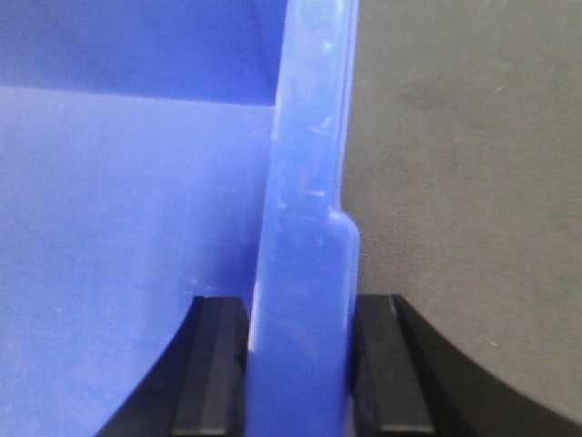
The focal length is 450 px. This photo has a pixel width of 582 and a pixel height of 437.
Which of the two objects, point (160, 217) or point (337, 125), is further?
point (160, 217)

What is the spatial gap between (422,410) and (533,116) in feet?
1.415

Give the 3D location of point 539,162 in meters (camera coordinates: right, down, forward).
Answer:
(0.227, -0.037, 0.415)

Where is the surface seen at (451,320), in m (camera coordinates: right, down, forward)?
(0.131, 0.096, 0.368)

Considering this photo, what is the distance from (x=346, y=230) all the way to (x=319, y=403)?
1.48 inches

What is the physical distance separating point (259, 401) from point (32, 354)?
232 mm

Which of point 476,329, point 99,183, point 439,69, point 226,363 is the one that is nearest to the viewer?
point 226,363

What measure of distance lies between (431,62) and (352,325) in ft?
1.376

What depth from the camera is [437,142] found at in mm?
429

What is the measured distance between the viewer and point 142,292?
273 mm

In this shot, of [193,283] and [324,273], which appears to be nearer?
[324,273]

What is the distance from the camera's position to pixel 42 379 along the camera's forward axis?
26.6 centimetres

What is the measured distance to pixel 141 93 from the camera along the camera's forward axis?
296 millimetres

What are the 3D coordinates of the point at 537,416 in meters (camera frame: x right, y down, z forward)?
(0.035, 0.030, 0.065)

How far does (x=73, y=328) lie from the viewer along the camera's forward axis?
0.271m

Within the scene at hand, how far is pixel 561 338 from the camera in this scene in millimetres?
356

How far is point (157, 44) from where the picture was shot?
226 millimetres

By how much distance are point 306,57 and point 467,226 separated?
0.336m

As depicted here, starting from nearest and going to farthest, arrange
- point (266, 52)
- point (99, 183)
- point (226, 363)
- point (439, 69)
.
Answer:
point (226, 363)
point (266, 52)
point (99, 183)
point (439, 69)

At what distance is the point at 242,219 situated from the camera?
283mm

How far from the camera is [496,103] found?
443 millimetres

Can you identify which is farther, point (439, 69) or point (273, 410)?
point (439, 69)

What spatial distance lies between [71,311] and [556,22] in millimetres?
515
